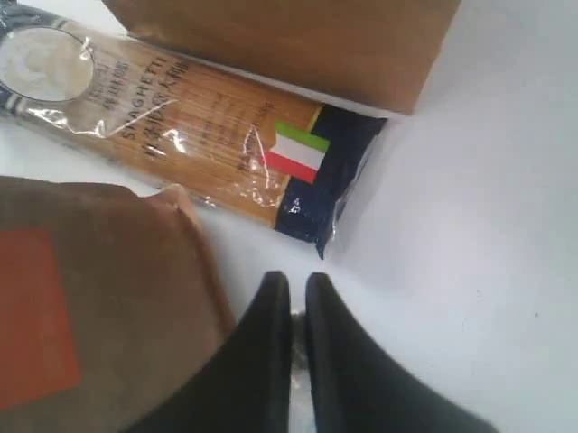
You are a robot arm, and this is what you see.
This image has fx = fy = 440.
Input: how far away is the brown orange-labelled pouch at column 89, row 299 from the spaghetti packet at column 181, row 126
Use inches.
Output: approx. 5.0in
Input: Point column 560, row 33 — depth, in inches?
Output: approx. 11.6in
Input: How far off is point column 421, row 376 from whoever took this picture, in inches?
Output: approx. 10.1in
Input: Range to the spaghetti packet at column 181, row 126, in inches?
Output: approx. 10.9in
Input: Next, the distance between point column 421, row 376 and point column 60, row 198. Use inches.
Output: approx. 8.3in
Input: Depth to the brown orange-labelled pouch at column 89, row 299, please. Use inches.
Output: approx. 7.3in
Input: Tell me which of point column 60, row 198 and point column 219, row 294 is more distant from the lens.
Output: point column 219, row 294
